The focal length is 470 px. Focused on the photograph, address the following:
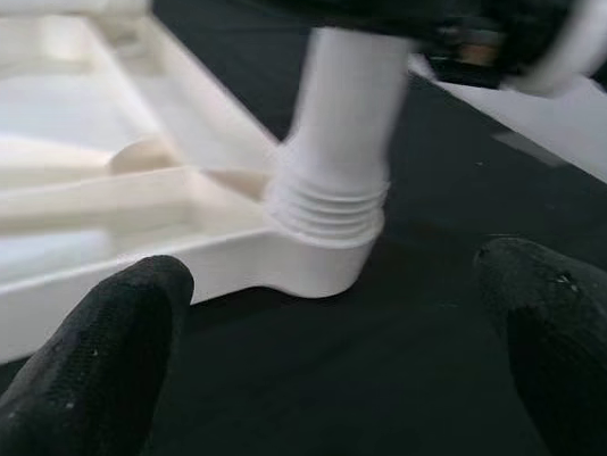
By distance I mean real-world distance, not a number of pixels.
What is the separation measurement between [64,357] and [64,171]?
178mm

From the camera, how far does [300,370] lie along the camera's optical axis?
195mm

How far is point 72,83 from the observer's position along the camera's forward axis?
0.343 metres

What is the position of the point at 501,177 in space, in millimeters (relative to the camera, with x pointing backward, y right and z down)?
(-369, 159, -40)

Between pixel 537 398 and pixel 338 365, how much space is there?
0.419ft

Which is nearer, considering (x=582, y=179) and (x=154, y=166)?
(x=154, y=166)

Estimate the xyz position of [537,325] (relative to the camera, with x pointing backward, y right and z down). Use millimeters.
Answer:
(-75, 38, 16)

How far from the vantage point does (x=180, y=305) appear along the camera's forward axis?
93mm

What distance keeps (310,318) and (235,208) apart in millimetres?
62

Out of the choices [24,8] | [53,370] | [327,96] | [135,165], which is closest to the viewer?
[53,370]

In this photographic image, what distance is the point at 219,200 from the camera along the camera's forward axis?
0.686 ft

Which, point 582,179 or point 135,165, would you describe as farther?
point 582,179

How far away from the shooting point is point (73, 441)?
0.188 ft

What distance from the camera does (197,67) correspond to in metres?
0.339

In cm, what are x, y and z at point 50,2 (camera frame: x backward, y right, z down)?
(-33.3, -18.6, -16.6)

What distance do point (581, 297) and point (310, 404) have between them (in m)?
0.135

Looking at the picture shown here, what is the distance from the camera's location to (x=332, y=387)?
19.2 cm

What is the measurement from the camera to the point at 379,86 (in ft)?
0.559

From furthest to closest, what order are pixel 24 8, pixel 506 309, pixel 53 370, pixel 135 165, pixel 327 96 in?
pixel 24 8
pixel 135 165
pixel 327 96
pixel 506 309
pixel 53 370

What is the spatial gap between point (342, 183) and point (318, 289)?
2.19 inches

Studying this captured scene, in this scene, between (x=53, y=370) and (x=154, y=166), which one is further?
(x=154, y=166)

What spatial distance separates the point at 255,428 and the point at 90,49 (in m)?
0.323

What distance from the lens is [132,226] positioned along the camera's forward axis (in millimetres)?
209
